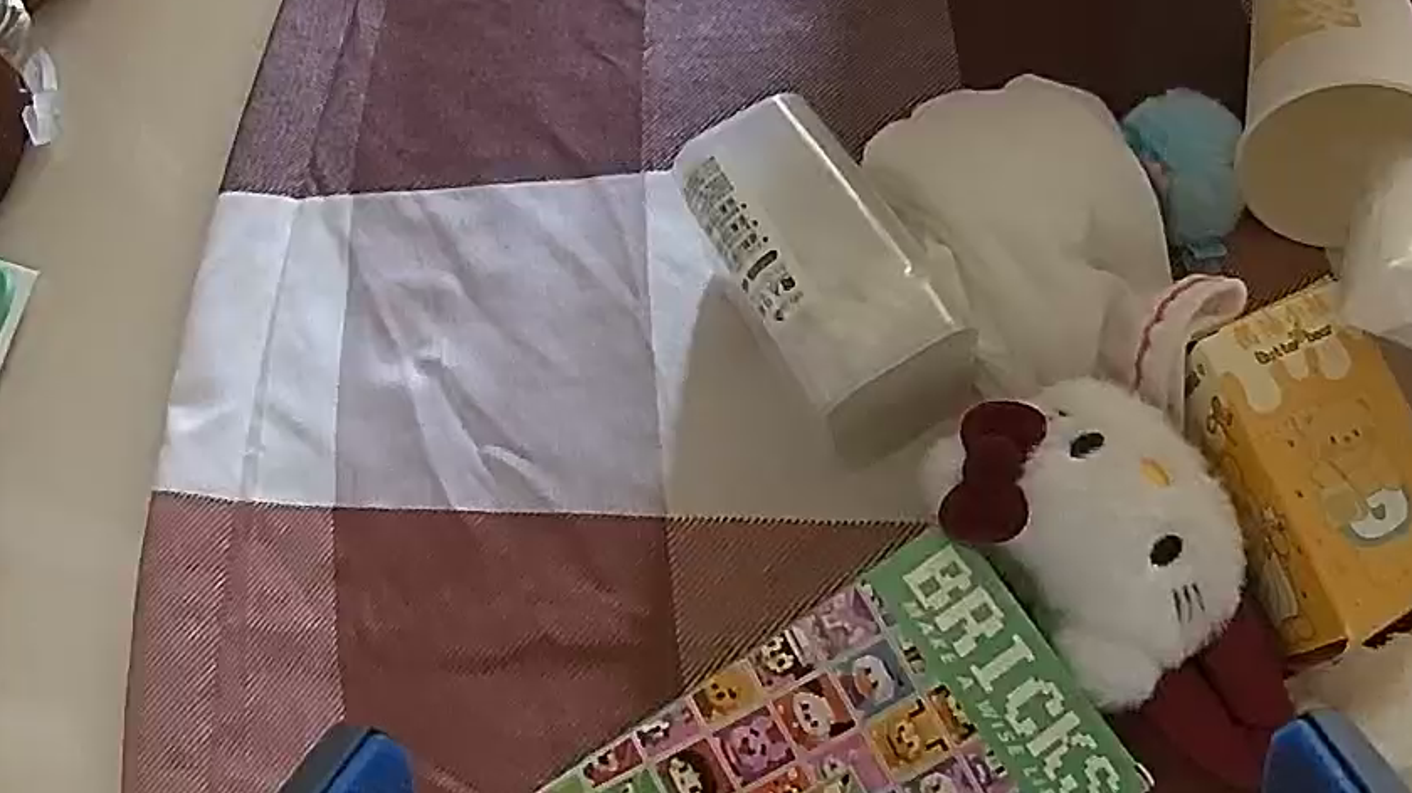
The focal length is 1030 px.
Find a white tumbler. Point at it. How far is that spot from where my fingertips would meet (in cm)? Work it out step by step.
Where the fingertips would meet: pixel (848, 711), depth: about 13.1 cm
White tumbler: pixel (821, 276), depth: about 22.3 cm
Ahead = object depth - fingertip depth = 22.3 - 13.1 = 9.2 cm
Right of the fingertips: about -0.6 cm
Down from the fingertips: about -7.1 cm
Straight-line distance = sqrt(ahead^2 + right^2 + down^2) = sqrt(9.2^2 + (-0.6)^2 + (-7.1)^2) = 11.6 cm
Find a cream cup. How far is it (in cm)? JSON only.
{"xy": [1343, 89], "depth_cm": 22.1}
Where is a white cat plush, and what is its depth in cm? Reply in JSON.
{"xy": [1106, 526], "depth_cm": 20.6}
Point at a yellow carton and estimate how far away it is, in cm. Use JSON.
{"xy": [1335, 494], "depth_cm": 21.0}
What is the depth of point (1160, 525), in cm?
20.6
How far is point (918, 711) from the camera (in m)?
0.20
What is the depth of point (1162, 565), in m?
0.20
